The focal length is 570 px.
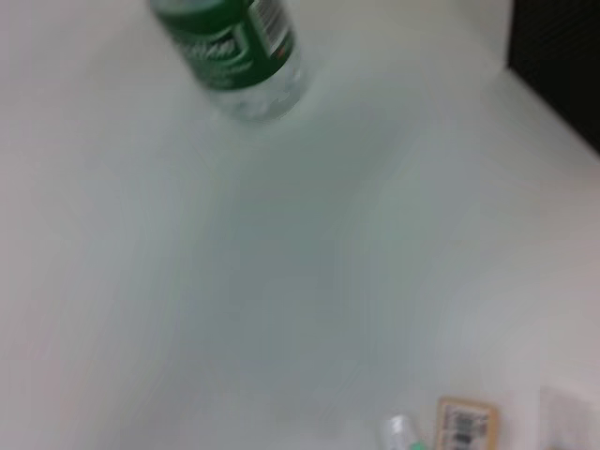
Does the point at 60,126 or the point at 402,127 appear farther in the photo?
the point at 60,126

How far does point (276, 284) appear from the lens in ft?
0.898

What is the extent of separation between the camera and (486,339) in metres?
0.242

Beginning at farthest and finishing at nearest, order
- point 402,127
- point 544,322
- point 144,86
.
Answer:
point 144,86 → point 402,127 → point 544,322

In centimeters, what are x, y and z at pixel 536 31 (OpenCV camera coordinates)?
(10.2, -8.6, 25.4)

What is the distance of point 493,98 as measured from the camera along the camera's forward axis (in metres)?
0.286

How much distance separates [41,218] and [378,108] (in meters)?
0.197

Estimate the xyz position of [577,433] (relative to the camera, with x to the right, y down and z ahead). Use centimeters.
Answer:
(10.4, 8.0, 22.0)

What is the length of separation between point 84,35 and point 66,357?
0.696 ft

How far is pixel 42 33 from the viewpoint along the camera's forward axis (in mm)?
385

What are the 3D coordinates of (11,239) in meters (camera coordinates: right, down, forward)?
(-0.166, 0.007, 0.322)

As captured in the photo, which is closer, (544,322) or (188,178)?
(544,322)

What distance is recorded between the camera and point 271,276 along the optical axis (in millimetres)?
276

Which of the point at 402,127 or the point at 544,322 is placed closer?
the point at 544,322

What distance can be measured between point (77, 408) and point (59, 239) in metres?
0.094

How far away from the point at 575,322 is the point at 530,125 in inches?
3.82

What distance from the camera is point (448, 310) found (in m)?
0.250

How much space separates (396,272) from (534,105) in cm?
10.8

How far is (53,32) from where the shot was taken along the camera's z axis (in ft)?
1.256

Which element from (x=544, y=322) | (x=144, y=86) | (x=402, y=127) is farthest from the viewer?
(x=144, y=86)

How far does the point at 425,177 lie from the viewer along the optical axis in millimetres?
278

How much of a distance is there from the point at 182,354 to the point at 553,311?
167 millimetres

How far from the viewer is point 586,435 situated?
0.720 ft
